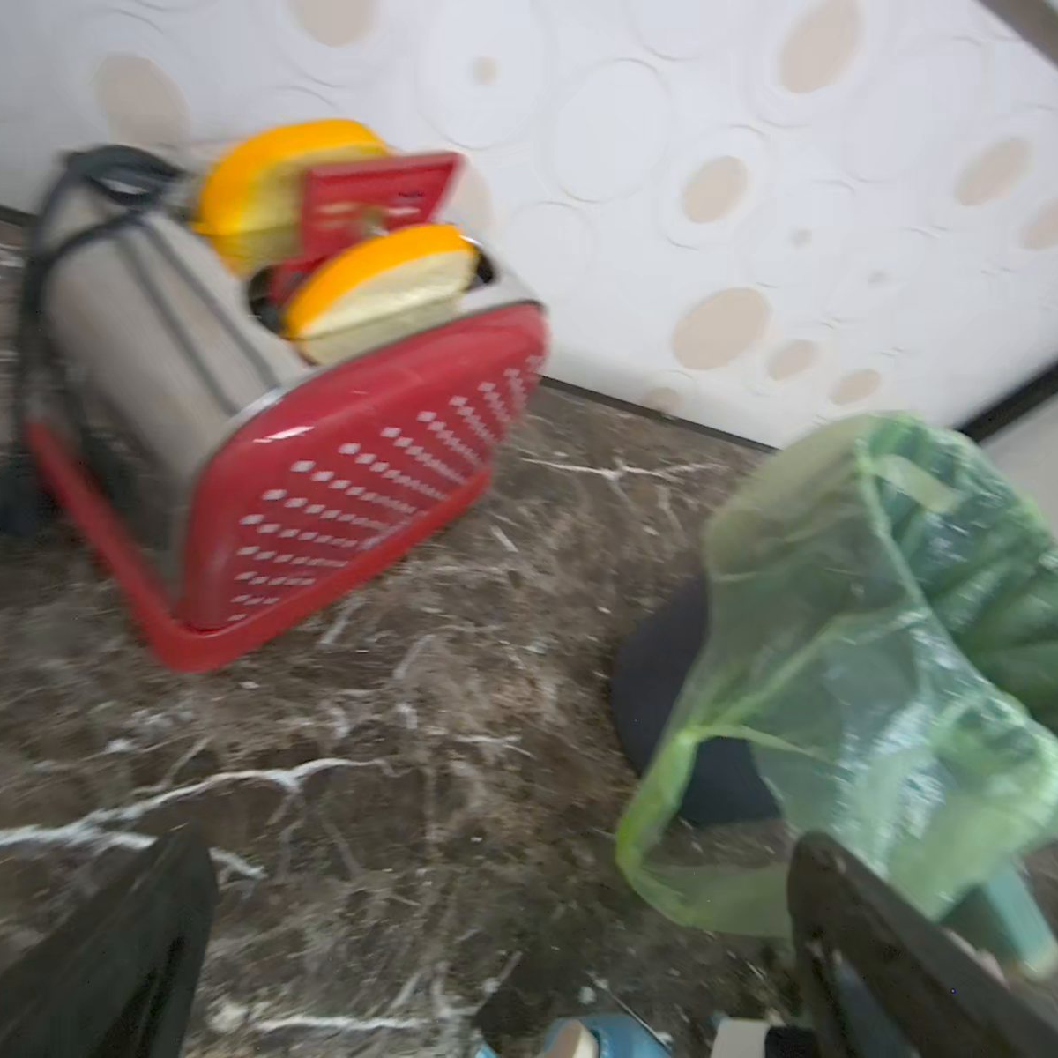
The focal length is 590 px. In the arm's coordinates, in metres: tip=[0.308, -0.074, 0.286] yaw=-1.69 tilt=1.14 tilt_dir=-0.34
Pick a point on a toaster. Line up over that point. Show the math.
Toaster: pixel (246, 475)
Spot straight below the gripper: (264, 945)
Gap right in the picture ≈ -0.058 m
Gap up in the picture ≈ 0.141 m
Picture right, in the arm's axes = (cos(yaw), sin(yaw)) = (cos(-1.69), sin(-1.69)) = (-0.119, -0.993)
Picture up, in the arm's axes = (-sin(yaw), cos(yaw)) = (0.993, -0.119)
Move = gap right × picture right + gap up × picture up = -0.058 × (-0.119, -0.993) + 0.141 × (0.993, -0.119) = (0.147, 0.041) m
New position = tip + move = (0.308, -0.074) + (0.147, 0.041) = (0.455, -0.033) m
Distance to move = √(0.147² + 0.041²) = 0.153 m
Lined up already (within 0.02 m)? 0.153 ≥ 0.02, so no
